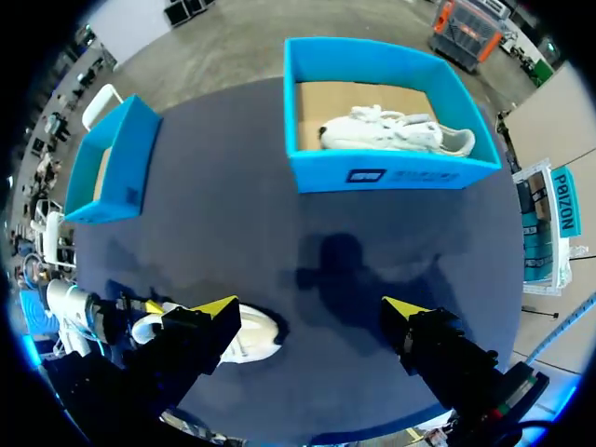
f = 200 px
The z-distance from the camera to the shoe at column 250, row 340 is 25.7 cm.
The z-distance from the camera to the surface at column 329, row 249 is 33.9 cm.
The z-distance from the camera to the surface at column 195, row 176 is 36.1 cm.
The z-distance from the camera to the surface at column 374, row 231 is 34.2 cm.
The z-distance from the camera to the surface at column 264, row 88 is 39.0 cm.
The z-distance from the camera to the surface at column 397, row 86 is 37.6 cm.
